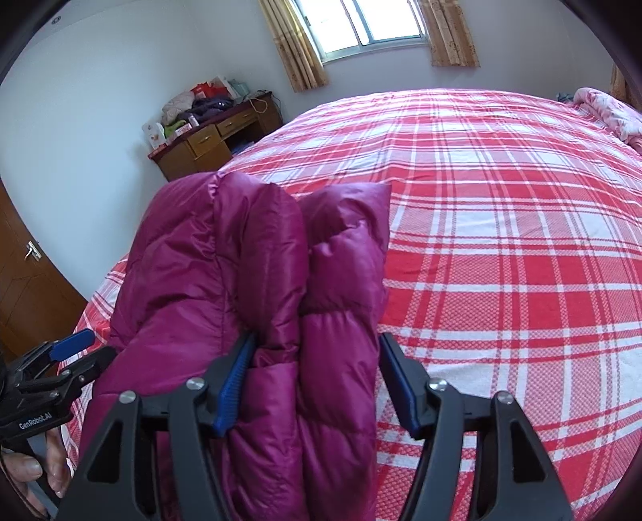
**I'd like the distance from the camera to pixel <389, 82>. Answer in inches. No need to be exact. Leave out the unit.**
57

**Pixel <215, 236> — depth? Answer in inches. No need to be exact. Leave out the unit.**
6

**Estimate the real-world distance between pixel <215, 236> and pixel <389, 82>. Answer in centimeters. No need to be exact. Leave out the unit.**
210

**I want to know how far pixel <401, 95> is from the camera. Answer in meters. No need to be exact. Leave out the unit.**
0.79

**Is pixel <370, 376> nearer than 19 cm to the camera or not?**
yes

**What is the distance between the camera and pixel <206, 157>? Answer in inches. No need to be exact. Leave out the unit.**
60

